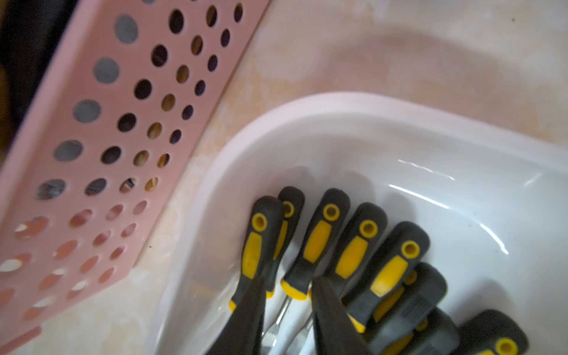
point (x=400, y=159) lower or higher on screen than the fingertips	higher
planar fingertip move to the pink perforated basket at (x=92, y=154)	left 2.9 in / up 2.4 in
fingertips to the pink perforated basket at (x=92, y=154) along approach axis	0.3 in
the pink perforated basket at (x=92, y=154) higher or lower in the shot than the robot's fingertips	higher
